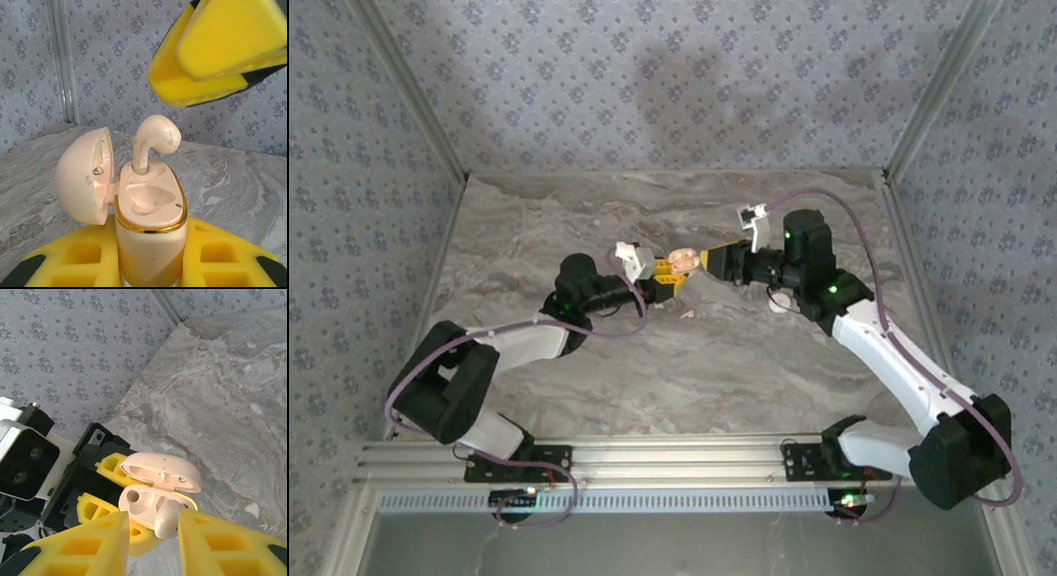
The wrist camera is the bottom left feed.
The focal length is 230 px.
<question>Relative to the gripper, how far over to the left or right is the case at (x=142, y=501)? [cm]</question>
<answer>left by 0.7 cm</answer>
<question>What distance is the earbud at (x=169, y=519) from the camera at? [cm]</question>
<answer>roughly 12.7 cm</answer>
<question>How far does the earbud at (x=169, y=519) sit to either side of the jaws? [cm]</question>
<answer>right by 0.9 cm</answer>
